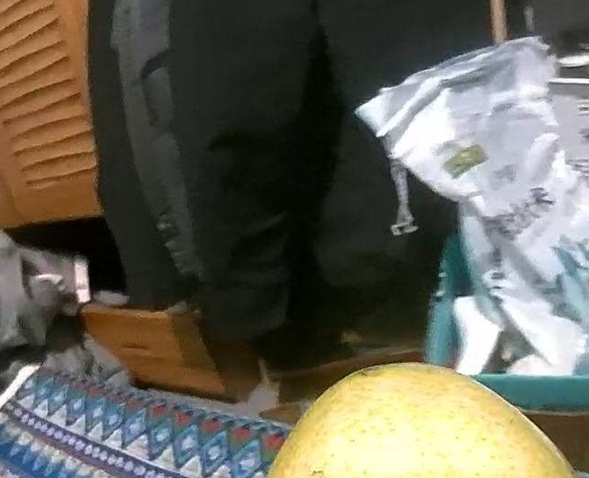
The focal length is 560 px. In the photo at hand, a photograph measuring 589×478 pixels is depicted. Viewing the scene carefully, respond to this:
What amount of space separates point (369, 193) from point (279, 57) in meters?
0.196

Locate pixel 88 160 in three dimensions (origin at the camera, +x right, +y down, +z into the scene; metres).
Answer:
(-0.335, -0.138, 0.863)

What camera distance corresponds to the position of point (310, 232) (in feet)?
2.393

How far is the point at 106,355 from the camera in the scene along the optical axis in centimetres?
110.9

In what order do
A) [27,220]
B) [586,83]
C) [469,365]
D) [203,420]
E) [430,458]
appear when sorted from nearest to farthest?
1. [430,458]
2. [203,420]
3. [469,365]
4. [586,83]
5. [27,220]

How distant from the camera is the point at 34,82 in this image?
0.829 meters

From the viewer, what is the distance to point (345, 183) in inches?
26.83

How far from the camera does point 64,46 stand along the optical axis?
76.2 cm

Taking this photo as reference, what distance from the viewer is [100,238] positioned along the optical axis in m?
1.157

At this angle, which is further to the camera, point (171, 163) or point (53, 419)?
point (171, 163)

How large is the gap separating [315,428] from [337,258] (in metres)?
0.628

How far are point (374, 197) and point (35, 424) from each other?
1.585 ft

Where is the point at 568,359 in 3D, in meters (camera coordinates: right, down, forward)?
(0.276, 0.117, 0.509)

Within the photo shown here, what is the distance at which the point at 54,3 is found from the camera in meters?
0.726

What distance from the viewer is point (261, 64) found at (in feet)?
1.889

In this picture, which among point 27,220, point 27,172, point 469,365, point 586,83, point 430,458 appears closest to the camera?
point 430,458

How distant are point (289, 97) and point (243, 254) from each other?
18.9 cm

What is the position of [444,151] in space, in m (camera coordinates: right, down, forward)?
(0.138, -0.086, 0.518)

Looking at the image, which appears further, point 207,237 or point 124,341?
point 124,341

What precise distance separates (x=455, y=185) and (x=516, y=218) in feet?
0.255

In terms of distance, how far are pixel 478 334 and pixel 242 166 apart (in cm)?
31.7

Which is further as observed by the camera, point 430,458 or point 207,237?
point 207,237

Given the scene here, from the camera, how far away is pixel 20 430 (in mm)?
591
